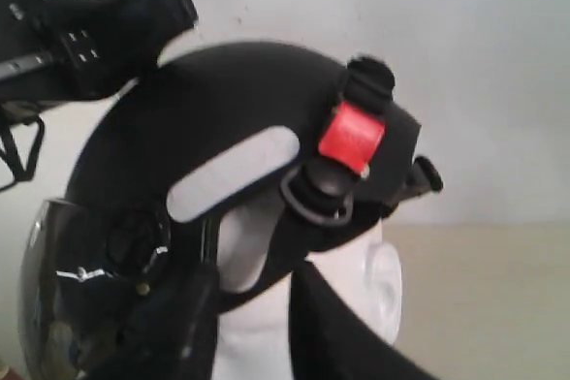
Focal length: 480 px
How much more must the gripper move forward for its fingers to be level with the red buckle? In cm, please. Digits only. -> 9
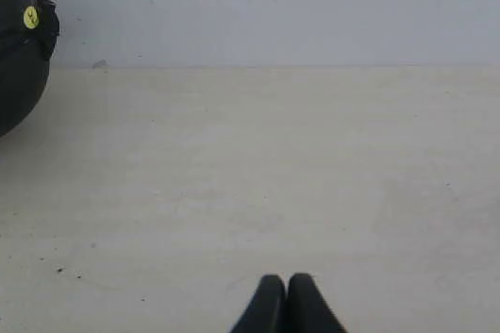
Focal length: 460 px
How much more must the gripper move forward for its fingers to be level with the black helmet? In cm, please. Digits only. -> 34
